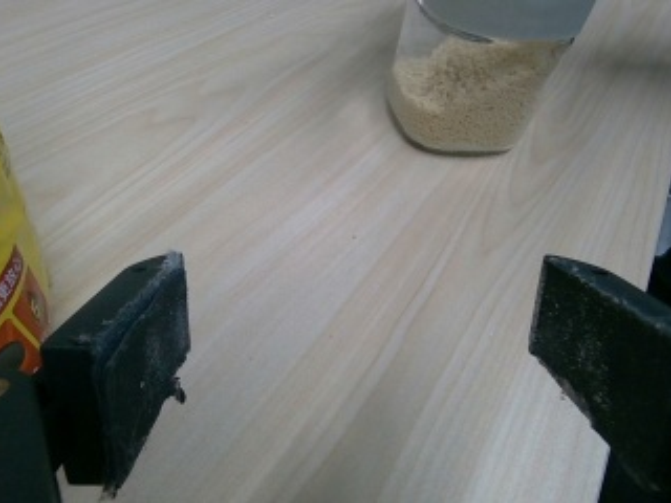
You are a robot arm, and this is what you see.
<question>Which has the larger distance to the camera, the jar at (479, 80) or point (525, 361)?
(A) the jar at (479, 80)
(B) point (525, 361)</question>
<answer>(A) the jar at (479, 80)</answer>
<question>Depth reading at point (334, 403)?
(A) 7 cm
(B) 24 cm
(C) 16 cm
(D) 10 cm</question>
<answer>(C) 16 cm</answer>
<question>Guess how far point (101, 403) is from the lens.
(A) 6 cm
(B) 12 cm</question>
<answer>(A) 6 cm</answer>
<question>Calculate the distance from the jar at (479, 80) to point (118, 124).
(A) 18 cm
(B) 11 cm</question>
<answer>(A) 18 cm</answer>
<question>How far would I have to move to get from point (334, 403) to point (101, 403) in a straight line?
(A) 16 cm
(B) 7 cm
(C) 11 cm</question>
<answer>(C) 11 cm</answer>
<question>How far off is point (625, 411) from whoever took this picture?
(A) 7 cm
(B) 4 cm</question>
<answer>(A) 7 cm</answer>
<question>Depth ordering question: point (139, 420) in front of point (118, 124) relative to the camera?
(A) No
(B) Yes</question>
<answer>(B) Yes</answer>
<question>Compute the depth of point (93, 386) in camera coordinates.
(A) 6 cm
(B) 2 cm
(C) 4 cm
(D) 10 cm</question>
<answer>(A) 6 cm</answer>
